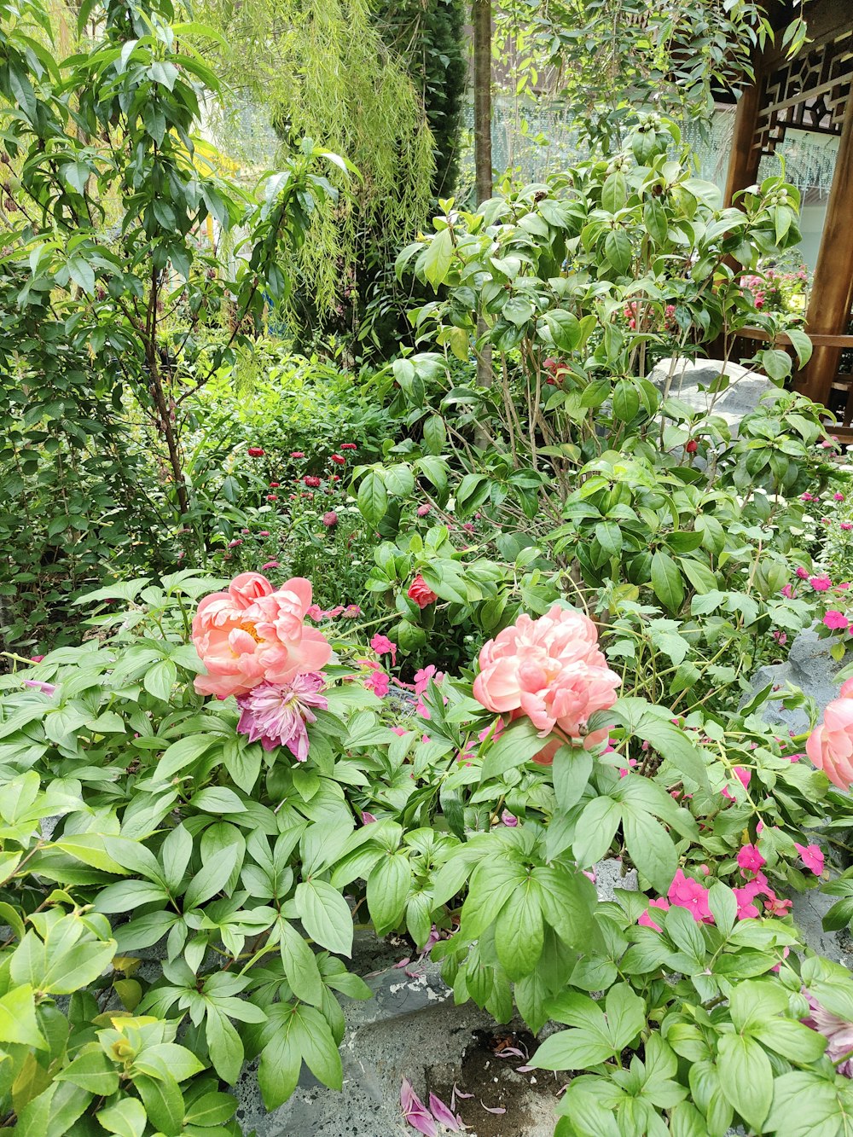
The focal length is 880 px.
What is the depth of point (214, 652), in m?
0.906
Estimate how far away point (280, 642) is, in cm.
90.2
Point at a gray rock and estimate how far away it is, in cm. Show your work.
Position in the image: (703, 379)
Endpoints: (648, 373), (776, 389)
Span in pixels = sqrt((776 - 648)**2 + (389 - 373)**2) = 129 px
Real span ~ 65.3 cm
Distance = focal length * real span / span in pixels = 880 * 65.3 / 129 = 445.5 cm
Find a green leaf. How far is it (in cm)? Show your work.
Position in the image: (520, 931)
Endpoints: (513, 982), (528, 877)
Span in pixels = sqrt((528 - 513)**2 + (982 - 877)**2) = 106 px
Real span ~ 9.0 cm
Distance = focal length * real span / span in pixels = 880 * 9.0 / 106 = 74.7 cm
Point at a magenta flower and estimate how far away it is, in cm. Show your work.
Position in the image: (282, 713)
Endpoints: (241, 733), (322, 688)
Span in pixels = sqrt((322 - 241)**2 + (733 - 688)**2) = 93 px
Real span ~ 9.8 cm
Distance = focal length * real span / span in pixels = 880 * 9.8 / 93 = 92.7 cm
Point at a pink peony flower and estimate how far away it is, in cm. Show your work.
Position in the image: (548, 675)
Endpoints: (483, 648), (614, 702)
Span in pixels = sqrt((614 - 483)**2 + (702 - 648)**2) = 142 px
Real span ~ 12.7 cm
Distance = focal length * real span / span in pixels = 880 * 12.7 / 142 = 78.7 cm
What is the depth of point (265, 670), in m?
0.898
